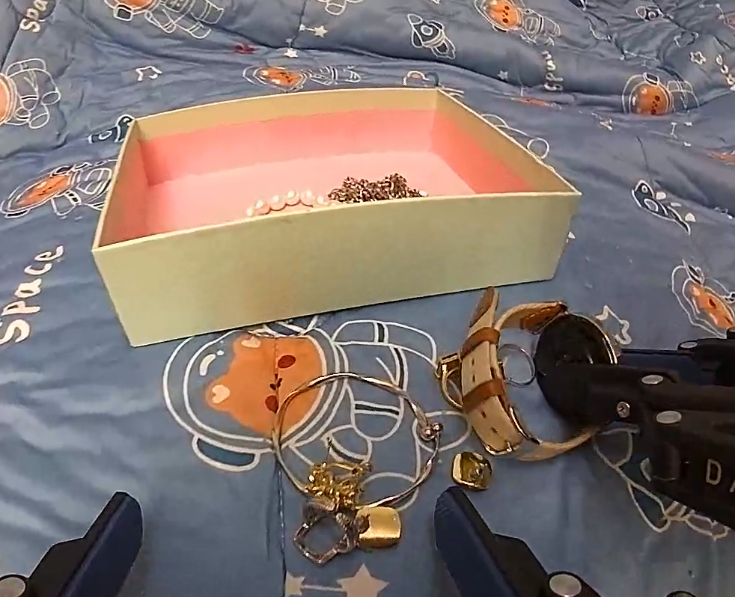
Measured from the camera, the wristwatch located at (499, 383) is 13.4 centimeters away.
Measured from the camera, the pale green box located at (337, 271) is 17.6 centimeters away.
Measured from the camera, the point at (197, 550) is 10.7 centimeters away.
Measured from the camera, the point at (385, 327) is 18.5 centimeters away.
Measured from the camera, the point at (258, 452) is 13.6 centimeters away.
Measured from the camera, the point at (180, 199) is 25.5 centimeters away.
